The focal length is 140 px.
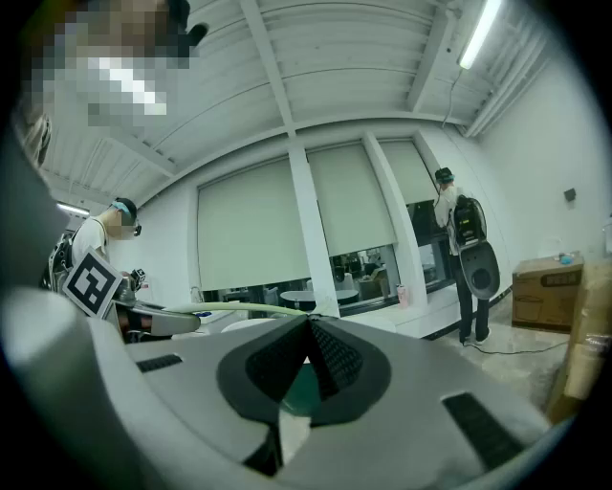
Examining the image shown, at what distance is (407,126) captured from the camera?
4.657ft

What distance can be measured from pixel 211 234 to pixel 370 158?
7.551 ft

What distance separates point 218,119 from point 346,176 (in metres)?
1.695

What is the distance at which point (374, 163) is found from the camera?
1.541 m

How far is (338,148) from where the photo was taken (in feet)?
5.555

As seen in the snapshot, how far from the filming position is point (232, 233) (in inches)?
66.87

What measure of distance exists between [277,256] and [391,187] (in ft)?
4.720

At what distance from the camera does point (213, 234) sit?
5.726 ft

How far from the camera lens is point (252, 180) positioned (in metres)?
1.775

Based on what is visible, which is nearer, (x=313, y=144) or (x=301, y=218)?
(x=301, y=218)

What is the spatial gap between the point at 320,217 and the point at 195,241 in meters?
1.754

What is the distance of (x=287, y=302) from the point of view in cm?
182.1

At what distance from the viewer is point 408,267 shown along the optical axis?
1.315m

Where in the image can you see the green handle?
[239,306]

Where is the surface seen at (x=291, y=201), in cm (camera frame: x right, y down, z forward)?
(-18.8, -49.0, 164.5)

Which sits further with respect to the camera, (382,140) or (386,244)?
(382,140)

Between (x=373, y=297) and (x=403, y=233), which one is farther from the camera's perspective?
(x=373, y=297)

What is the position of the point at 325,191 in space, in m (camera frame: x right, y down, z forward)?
(0.212, -0.599, 1.621)
